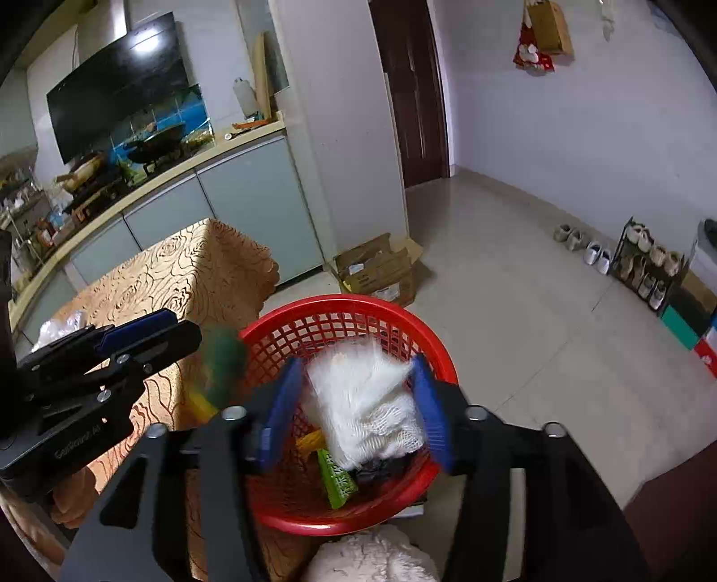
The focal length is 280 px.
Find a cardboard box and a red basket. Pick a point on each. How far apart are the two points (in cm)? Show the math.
Cardboard box: at (377, 267), depth ~ 98.4 cm
Red basket: at (287, 498), depth ~ 18.6 cm
Difference across the image ~ 30.2 cm
Depth difference = 98.4 - 18.6 = 79.8 cm
Straight-line distance = sqrt(difference across the image**2 + depth difference**2) = sqrt(30.2**2 + 79.8**2) = 85.3 cm
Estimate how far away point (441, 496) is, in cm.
58.0
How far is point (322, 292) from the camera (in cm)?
129.9
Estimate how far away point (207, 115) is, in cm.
110.7
